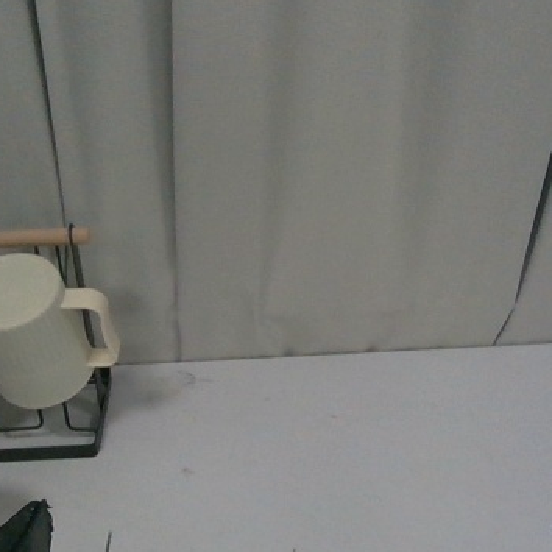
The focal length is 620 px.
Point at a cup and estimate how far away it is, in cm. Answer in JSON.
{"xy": [17, 311], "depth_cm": 42.2}
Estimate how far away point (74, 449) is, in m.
0.52
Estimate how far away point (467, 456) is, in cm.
51.2
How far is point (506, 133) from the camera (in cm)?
50.9
